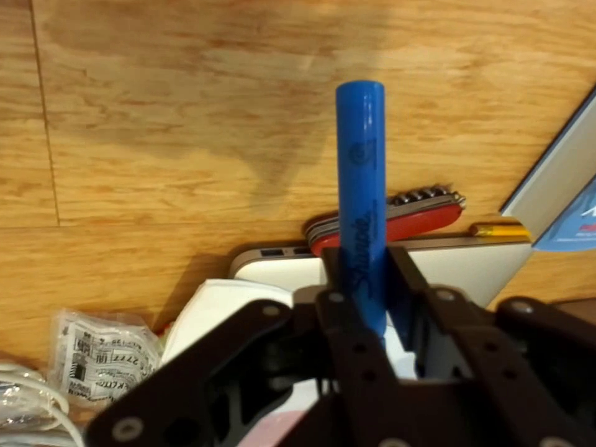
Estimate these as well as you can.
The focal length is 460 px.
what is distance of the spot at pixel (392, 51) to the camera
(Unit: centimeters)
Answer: 18.8 centimeters
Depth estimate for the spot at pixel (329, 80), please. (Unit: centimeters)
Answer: 18.8 centimeters
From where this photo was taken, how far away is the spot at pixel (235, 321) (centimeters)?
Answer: 11.3 centimeters
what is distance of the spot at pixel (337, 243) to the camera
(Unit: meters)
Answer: 0.237 meters
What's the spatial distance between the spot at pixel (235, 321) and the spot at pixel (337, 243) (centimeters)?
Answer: 13.0 centimeters
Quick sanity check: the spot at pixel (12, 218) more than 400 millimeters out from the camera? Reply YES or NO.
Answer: NO
